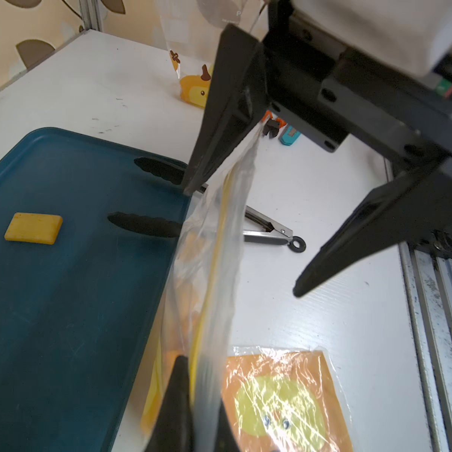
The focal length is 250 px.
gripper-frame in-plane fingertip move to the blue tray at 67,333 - left by 12.4 cm; down by 11.4 cm
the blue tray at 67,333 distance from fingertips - 20.3 cm
